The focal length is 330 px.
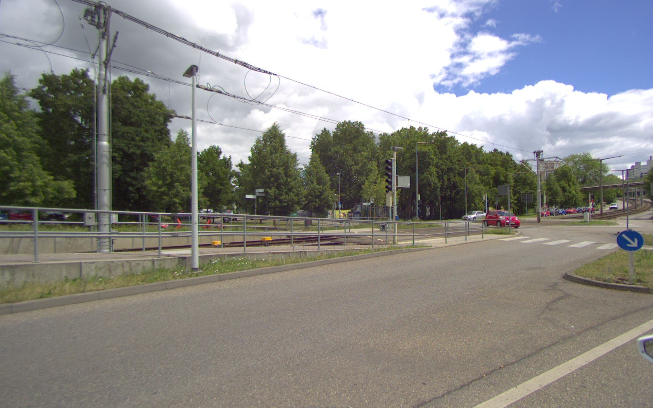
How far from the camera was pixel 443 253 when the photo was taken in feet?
35.4

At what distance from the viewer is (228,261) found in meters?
7.53

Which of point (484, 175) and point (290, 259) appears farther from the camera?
point (484, 175)

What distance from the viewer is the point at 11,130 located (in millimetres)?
18424

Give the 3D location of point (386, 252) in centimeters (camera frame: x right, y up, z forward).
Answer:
(182, -139, 1056)

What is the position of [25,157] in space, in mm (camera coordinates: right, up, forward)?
(-17940, 2808, 19808)

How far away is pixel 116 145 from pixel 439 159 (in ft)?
159

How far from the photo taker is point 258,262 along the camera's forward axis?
757 centimetres

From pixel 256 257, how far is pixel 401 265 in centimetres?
359

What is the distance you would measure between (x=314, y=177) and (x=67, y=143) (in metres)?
23.5

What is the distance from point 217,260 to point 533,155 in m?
41.2

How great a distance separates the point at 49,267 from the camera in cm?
571

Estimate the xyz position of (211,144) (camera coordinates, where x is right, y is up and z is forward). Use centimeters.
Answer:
(-1329, 675, 3794)

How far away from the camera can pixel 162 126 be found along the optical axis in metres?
30.8

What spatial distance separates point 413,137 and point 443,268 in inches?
1913

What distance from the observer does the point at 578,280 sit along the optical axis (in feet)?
22.6

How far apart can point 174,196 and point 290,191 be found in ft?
32.3

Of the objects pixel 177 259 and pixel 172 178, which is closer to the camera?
pixel 177 259

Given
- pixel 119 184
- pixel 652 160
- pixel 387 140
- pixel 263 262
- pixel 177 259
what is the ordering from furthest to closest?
pixel 387 140, pixel 652 160, pixel 119 184, pixel 263 262, pixel 177 259

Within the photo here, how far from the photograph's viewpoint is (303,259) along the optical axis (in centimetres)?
828

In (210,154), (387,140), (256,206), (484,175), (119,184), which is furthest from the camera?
(387,140)

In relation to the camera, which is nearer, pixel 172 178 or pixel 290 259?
pixel 290 259

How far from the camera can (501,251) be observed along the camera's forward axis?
11.4 metres
